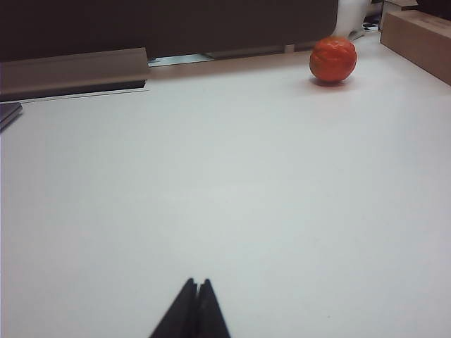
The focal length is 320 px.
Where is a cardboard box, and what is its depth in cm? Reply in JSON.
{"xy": [418, 36], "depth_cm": 60.1}
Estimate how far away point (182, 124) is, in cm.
49.0
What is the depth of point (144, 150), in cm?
43.4
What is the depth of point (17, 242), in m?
0.307
